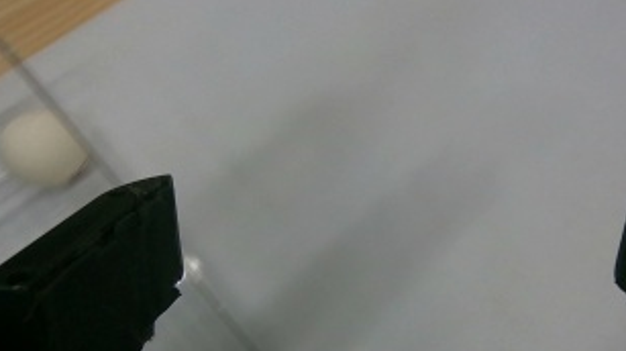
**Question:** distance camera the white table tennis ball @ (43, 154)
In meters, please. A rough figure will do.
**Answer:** 0.22 m.

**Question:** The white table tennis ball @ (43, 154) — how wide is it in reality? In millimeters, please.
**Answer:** 32 mm.

